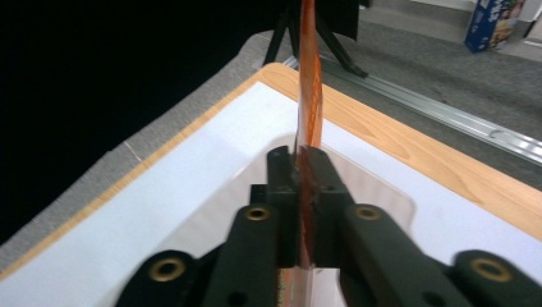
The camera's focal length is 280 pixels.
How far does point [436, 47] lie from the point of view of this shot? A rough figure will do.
approx. 131 cm
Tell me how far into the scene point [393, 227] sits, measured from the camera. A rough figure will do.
approx. 7 cm
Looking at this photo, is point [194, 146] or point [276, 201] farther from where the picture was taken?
point [194, 146]
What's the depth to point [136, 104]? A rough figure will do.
approx. 115 cm
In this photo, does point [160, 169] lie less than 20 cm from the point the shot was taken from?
no
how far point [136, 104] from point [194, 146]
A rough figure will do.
approx. 90 cm
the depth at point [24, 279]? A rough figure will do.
approx. 33 cm
